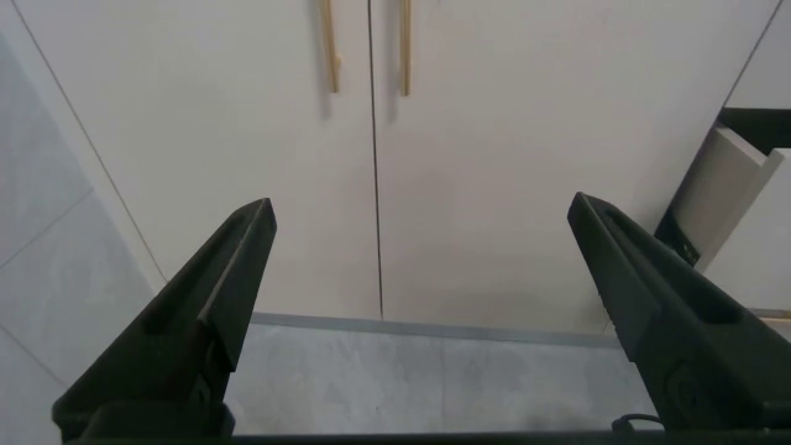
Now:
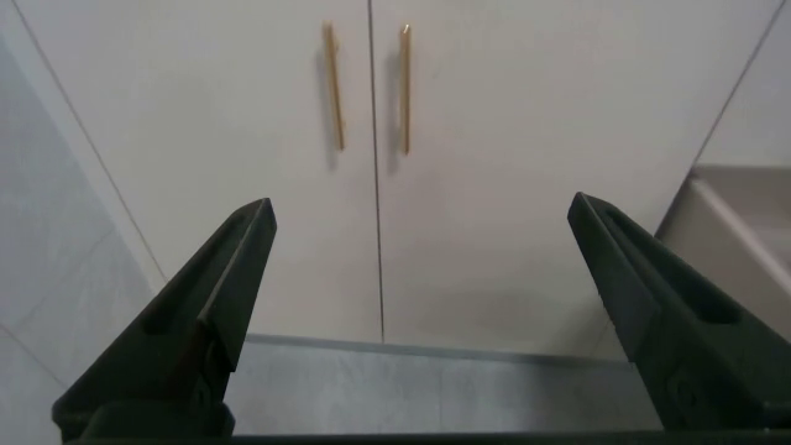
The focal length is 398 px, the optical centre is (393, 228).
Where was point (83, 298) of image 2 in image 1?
[60, 266]
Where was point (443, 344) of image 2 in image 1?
[445, 321]
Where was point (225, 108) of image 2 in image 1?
[209, 51]
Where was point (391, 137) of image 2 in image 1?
[389, 83]
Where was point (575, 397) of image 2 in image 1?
[584, 378]
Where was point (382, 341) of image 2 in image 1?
[381, 319]
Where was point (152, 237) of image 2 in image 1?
[136, 204]
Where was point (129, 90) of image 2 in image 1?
[104, 32]
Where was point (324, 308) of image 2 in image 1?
[319, 282]
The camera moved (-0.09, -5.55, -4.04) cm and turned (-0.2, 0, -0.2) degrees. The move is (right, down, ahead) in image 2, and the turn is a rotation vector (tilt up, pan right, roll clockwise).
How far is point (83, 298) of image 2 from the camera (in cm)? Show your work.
Same point in image 1: (60, 266)
Lens distortion: small
With the camera's turn undone = (60, 266) rotated by (0.2, 0, 0.2) degrees = (60, 263)
Shift in y = 263 - 298 = -35 px
Pixels from centre = 263 - 228 = 35 px
Depth = (focal length × move down - pixels from centre × move ahead) / shift = (398 × (-5.55) - 35 × (-4.04)) / (-35) = (-2208.9 - (-141.4)) / (-35) = -2067.5 / (-35) = 59.1 cm
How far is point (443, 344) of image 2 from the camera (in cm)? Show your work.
Same point in image 1: (445, 321)
Lens distortion: small
With the camera's turn undone = (445, 321) rotated by (0.2, 0, 0.2) degrees = (445, 320)
Shift in y = 320 - 344 = -24 px
Pixels from centre = 320 - 228 = 92 px
Depth = (focal length × move down - pixels from centre × move ahead) / shift = (398 × (-5.55) - 92 × (-4.04)) / (-24) = (-2208.9 - (-371.68)) / (-24) = -1837.22 / (-24) = 76.6 cm
